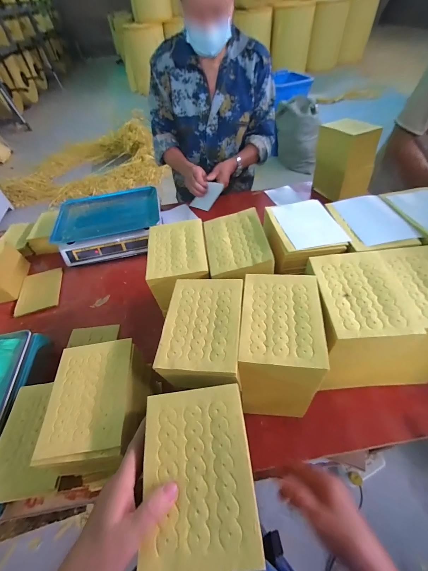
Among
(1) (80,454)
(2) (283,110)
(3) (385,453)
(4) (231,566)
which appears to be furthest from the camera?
(2) (283,110)

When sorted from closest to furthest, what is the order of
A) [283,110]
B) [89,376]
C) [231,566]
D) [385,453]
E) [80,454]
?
1. [231,566]
2. [80,454]
3. [89,376]
4. [385,453]
5. [283,110]

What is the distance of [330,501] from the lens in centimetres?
30.3

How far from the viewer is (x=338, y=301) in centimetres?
37.8

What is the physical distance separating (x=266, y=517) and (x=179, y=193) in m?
1.401

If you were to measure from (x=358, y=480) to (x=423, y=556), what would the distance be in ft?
1.042

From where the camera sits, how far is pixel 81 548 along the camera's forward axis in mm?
232

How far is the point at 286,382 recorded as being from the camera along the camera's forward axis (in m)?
0.414

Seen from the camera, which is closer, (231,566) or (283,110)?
(231,566)

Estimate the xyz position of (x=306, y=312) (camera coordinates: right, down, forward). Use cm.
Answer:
(13.8, 4.0, 36.9)

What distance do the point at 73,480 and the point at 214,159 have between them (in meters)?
1.042

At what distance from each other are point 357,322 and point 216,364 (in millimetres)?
209

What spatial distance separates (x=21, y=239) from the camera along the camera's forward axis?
88.2 cm

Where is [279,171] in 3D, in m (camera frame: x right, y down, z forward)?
(0.688, -1.187, 2.579)

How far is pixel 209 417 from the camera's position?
29.8cm

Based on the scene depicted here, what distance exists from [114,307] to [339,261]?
0.570 m

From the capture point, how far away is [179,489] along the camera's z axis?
26.3 centimetres

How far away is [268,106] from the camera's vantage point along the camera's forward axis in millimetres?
942

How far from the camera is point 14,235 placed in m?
0.865

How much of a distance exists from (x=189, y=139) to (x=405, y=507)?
5.720ft

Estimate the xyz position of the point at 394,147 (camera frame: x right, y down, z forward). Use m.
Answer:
(0.733, -0.561, 1.003)

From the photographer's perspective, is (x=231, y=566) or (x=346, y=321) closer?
(x=231, y=566)

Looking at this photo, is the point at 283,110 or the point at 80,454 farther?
the point at 283,110
